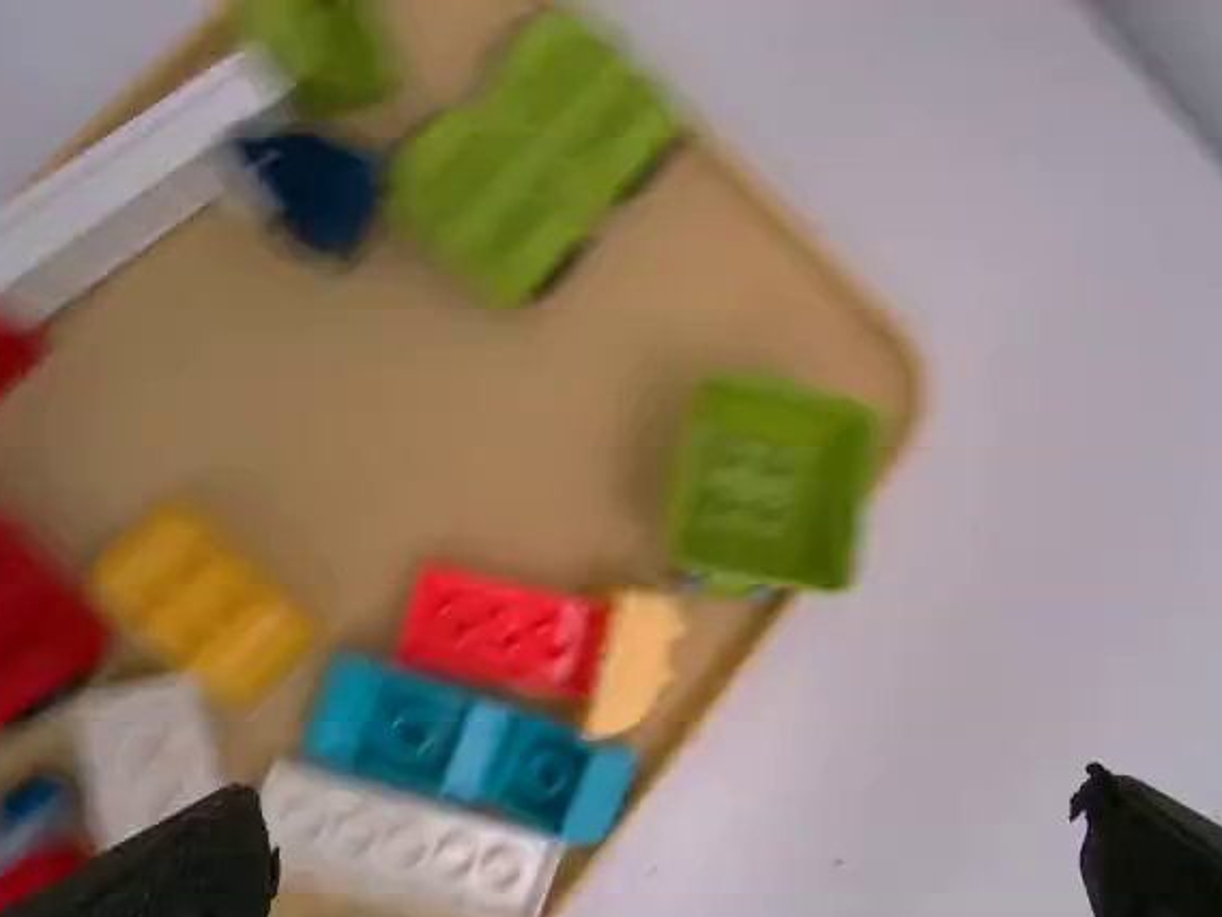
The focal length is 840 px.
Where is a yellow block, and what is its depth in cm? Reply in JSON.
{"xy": [205, 604], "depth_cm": 24.9}
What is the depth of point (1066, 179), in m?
0.365
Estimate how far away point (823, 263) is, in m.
0.322
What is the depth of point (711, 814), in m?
0.312
